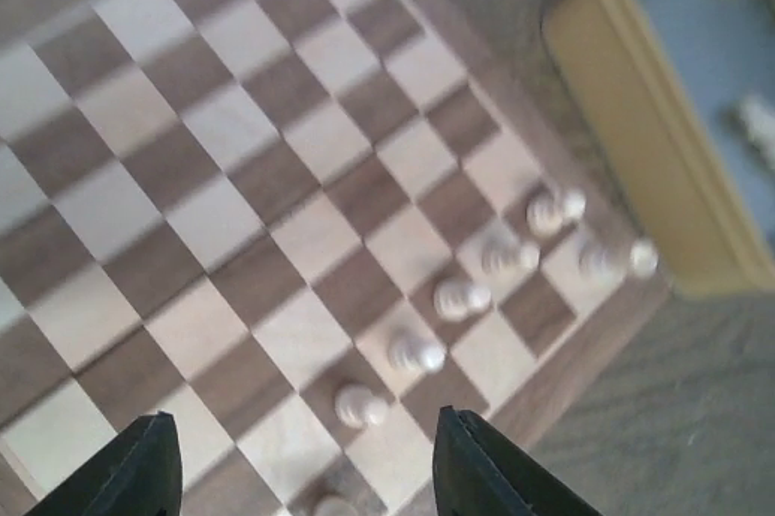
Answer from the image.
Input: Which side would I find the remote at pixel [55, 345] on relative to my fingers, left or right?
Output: not in the image
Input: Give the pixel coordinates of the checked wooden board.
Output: [165, 184]
